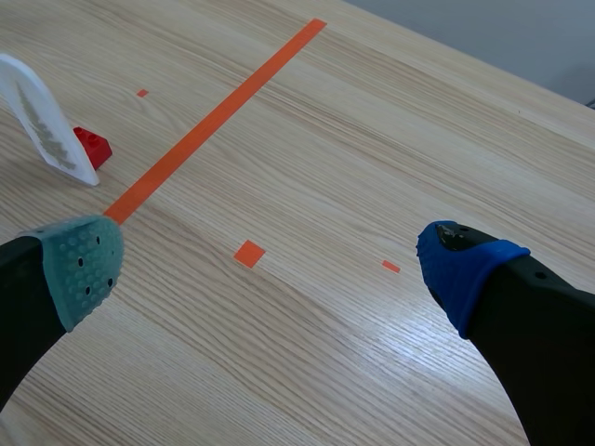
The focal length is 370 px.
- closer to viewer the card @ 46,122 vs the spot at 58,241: the spot at 58,241
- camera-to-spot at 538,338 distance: 2.8in
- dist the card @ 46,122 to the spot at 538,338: 12.6in
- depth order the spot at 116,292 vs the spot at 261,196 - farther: the spot at 261,196
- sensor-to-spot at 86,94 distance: 14.6in
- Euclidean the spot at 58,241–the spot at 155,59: 15.2in
